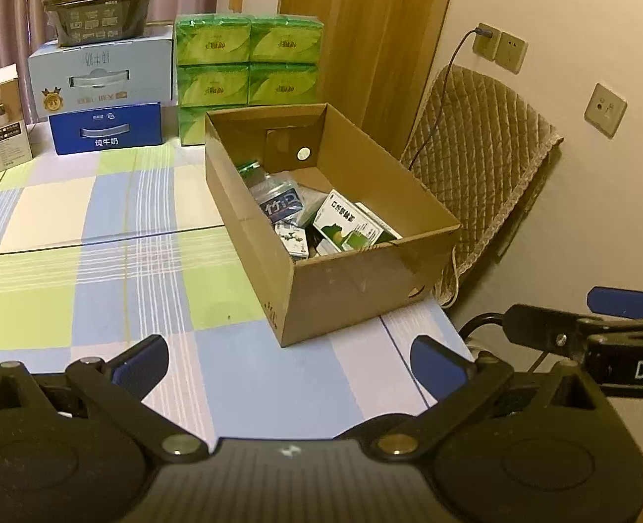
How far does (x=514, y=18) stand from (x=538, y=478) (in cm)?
99.2

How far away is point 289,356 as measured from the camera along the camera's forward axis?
1.280ft

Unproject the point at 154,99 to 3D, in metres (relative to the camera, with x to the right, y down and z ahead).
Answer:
(-0.299, -0.294, 0.574)

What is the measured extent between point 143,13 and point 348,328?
0.615 meters

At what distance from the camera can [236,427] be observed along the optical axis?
321mm

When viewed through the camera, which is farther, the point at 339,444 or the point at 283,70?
the point at 283,70

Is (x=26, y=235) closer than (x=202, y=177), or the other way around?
(x=26, y=235)

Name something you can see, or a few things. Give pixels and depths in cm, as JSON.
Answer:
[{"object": "pale blue carton", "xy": [99, 73], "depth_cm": 49.5}, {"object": "open cardboard box", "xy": [343, 274], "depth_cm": 34.5}, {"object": "black container", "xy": [96, 11], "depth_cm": 41.8}, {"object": "dark blue carton", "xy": [106, 129], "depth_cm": 57.4}, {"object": "blue-labelled packet", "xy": [281, 203], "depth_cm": 45.4}, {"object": "green-and-white medicine box", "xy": [345, 224], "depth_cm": 44.8}]

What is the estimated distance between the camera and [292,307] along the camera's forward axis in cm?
34.5

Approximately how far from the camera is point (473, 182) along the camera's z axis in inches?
33.80

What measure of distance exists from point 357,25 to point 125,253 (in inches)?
30.69

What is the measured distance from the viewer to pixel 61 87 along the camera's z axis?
47.8cm

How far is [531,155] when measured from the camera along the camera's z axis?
691mm

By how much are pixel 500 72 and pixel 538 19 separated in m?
0.188

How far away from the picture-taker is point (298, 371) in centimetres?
37.8

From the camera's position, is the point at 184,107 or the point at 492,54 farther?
the point at 492,54

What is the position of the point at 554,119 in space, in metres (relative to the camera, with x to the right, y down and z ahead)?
(0.539, -0.313, 0.676)

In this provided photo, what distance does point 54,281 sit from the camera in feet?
1.264
